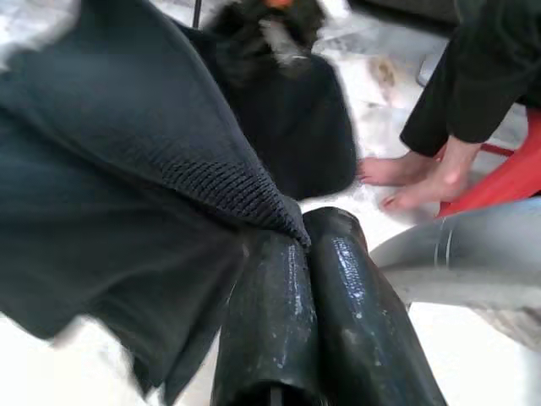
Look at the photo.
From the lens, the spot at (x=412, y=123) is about 33.9 inches away.
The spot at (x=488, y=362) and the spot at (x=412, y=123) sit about 23.8 inches from each other.
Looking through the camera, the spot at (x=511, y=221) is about 11.3 inches away.
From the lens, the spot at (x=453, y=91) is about 26.9 inches away.
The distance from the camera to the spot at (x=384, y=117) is 45.5 inches.
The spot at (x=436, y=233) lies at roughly 13.2 inches from the camera.
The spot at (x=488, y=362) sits 31.8 inches from the camera.
